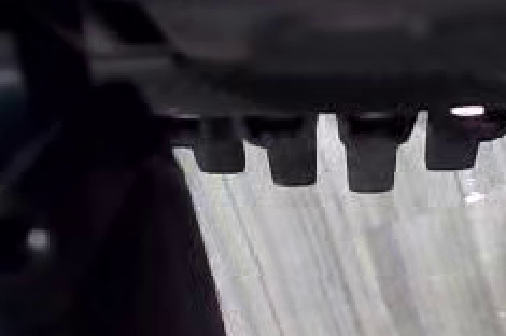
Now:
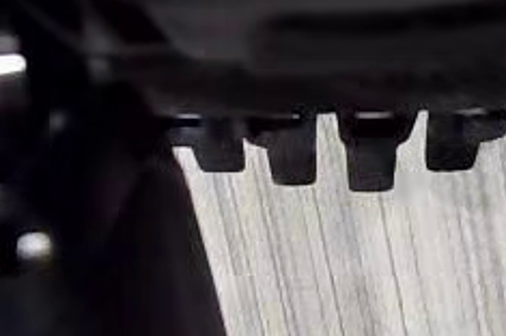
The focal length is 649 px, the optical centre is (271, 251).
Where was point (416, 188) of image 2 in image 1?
hidden
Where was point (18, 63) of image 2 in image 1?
moved
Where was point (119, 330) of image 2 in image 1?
on the gripper
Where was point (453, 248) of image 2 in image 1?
hidden
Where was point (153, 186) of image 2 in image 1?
on the gripper
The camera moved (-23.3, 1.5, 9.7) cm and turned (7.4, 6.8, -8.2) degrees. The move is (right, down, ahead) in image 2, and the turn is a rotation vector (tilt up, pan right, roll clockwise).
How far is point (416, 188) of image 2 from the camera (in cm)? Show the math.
Match in image 1: hidden, so can't triangulate
Estimated depth ≈ 61.5 cm
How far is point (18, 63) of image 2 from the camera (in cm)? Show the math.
Match in image 1: it moved, so can't triangulate
Estimated depth ≈ 5.1 cm
